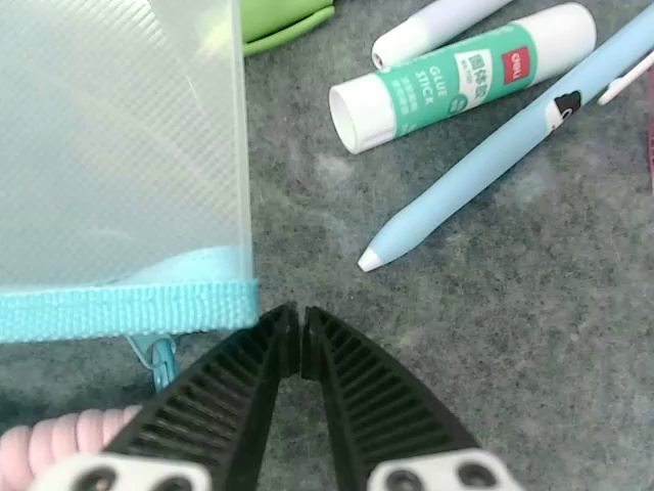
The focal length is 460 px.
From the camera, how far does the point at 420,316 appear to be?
0.14 metres

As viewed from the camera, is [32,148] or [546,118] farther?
[546,118]

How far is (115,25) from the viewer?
11.3cm

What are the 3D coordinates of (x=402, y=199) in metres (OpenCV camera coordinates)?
(0.021, -0.014, 0.145)

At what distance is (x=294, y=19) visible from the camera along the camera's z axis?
0.14 meters

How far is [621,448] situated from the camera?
152 mm

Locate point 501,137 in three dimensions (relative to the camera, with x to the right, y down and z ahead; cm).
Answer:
(5.3, -3.5, 14.8)

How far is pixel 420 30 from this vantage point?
0.475 ft

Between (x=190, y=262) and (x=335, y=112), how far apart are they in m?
0.07

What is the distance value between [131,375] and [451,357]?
0.10m

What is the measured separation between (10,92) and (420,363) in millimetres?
132

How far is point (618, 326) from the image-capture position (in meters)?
0.15

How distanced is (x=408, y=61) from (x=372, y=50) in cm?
1.2

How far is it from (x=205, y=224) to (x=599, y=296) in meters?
0.13

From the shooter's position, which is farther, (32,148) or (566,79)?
(566,79)

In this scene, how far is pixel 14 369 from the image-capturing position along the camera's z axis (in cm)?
13.0

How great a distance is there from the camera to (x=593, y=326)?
0.15 meters

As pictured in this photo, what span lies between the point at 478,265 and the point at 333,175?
5.5cm

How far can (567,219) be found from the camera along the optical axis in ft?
0.51

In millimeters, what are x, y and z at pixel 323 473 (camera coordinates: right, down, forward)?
(-4, 69, 141)
